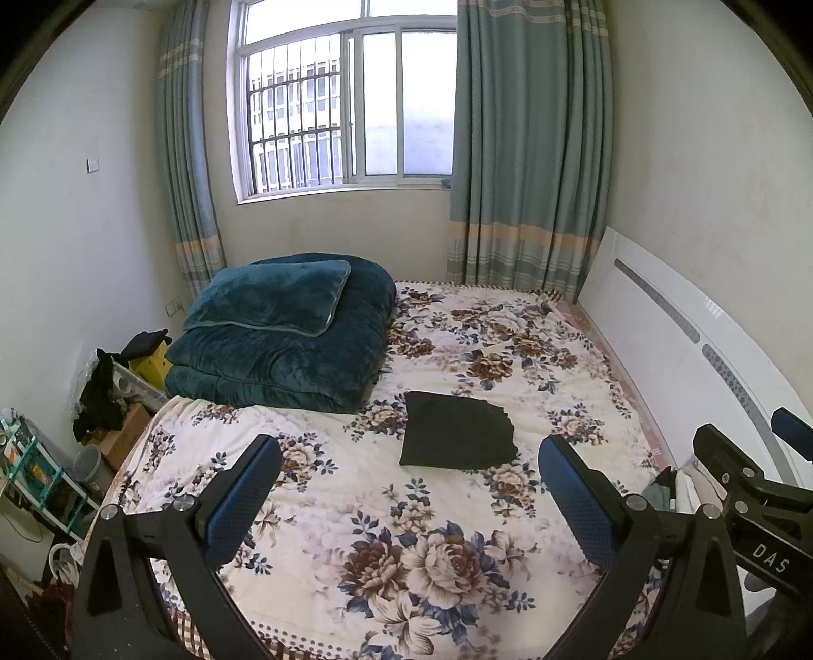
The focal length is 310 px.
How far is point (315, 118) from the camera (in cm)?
153.8
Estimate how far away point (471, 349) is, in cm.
120.3
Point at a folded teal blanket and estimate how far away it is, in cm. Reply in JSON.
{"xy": [285, 345], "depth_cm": 98.9}
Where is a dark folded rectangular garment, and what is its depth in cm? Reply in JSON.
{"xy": [456, 438], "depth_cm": 86.9}
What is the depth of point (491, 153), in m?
1.367
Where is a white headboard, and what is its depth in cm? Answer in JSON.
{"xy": [676, 356], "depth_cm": 84.4}
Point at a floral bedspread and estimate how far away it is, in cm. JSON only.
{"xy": [447, 559], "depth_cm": 57.7}
